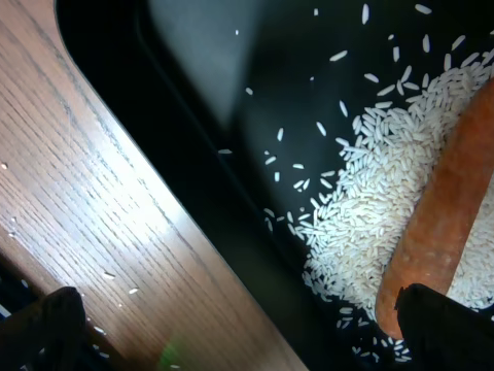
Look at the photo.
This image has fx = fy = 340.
**Question:** Along the line the hand is pointing, how far ahead of the fingertips does the black tray seen at x=166, y=61 lie? Tell me briefly.
**Answer:** 8.3 cm forward.

**Question:** Along the line the hand is pointing, how far ahead of the fingertips does the carrot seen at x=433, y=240 lie? Tell me briefly.
**Answer:** 4.7 cm forward.

**Question:** Is the carrot on the gripper's right or left side? Tell me briefly.
**Answer:** Right, judging by the image.

**Question:** What vertical correction in the tool frame aligns the tool tip with the black tray seen at x=166, y=61? Tell me briefly.
**Answer:** 5.7 cm up relative to the gripper axis.

